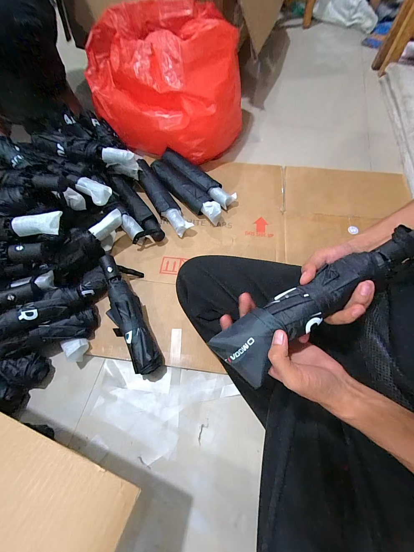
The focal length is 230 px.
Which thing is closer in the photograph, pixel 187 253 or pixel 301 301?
pixel 301 301

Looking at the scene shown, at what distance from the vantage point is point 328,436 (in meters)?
0.34

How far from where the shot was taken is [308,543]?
0.888ft

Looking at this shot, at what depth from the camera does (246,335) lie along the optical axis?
290 mm

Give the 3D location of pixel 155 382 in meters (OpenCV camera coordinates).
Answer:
(-0.109, 0.225, 0.494)

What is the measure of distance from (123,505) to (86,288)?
1.333 ft

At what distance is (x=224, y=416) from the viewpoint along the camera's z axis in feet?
1.53

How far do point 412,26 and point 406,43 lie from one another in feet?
0.15

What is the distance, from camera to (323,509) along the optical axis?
28.7cm

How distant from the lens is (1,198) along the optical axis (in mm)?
468

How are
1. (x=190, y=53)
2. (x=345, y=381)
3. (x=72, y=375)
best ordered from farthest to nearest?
1. (x=190, y=53)
2. (x=72, y=375)
3. (x=345, y=381)

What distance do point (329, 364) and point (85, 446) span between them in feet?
1.51

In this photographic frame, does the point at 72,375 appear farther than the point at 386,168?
No

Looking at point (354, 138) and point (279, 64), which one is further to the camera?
point (279, 64)

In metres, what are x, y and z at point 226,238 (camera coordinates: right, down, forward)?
(0.053, -0.102, 0.640)

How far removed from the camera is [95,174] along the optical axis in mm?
635

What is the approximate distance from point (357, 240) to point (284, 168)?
1.632 ft

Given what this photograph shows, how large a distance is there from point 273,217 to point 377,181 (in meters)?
0.37

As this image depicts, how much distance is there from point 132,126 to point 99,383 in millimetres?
737

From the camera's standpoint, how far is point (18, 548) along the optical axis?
237mm

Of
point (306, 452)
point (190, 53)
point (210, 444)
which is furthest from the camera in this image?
point (190, 53)

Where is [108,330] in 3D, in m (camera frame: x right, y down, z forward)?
(-0.225, 0.125, 0.536)

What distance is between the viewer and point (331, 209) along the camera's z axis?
67.9 centimetres
